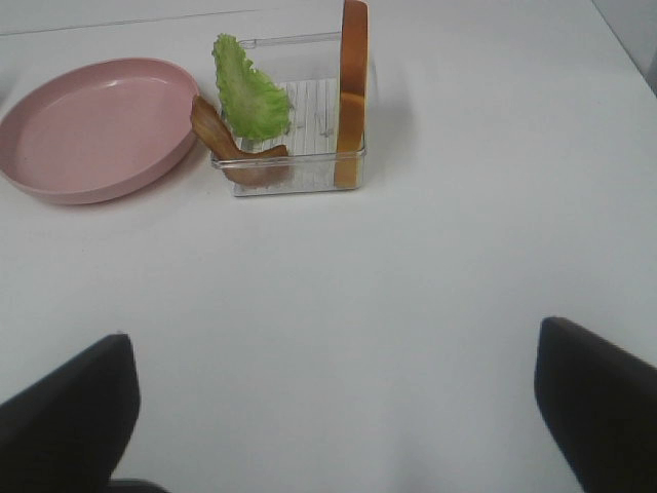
Please estimate how far the lettuce seen at <254, 105> lies ahead of the gripper tips along its pointing axis.
(1) 67.0 centimeters (2) 43.7 centimeters
(2)

What is the two-direction offset between the gripper axis and the lettuce seen at <254, 105>?
(1) right 6.8 centimeters / up 0.2 centimeters (2) left 6.8 centimeters / up 0.2 centimeters
(2)

